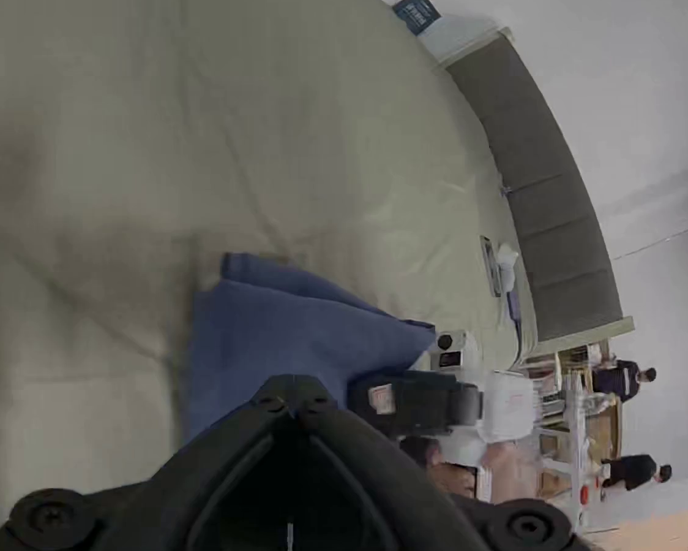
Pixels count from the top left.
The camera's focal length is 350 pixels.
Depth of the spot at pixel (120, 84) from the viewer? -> Maybe 162 millimeters.
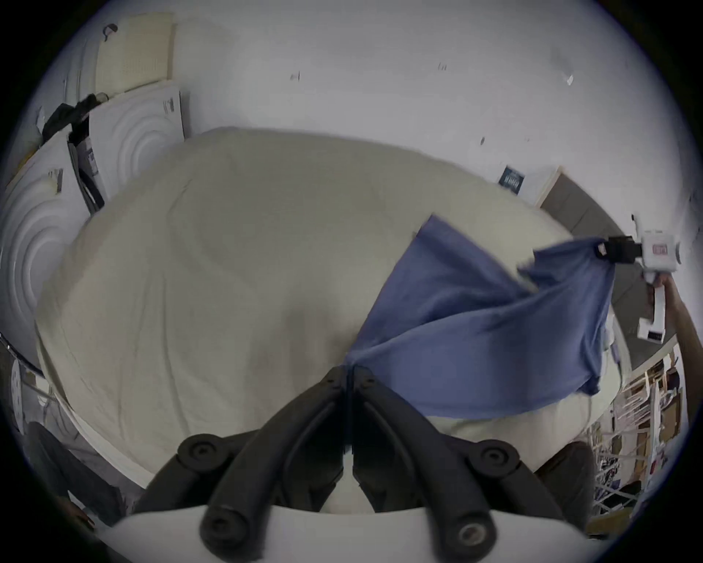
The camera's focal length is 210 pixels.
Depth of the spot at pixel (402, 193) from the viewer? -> Maybe 468 millimeters.
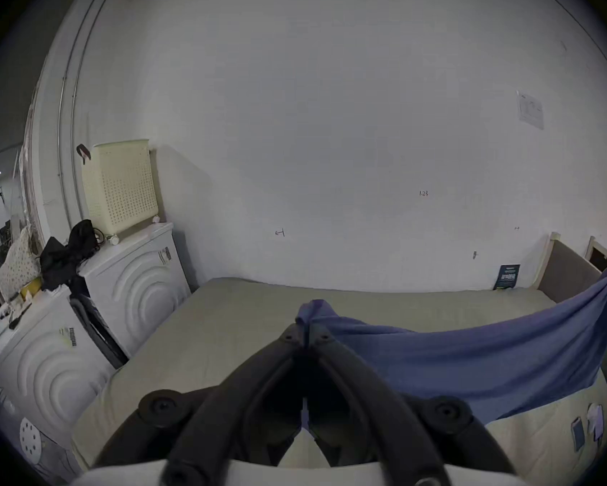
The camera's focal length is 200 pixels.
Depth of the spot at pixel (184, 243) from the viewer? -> Maybe 1131 millimeters.
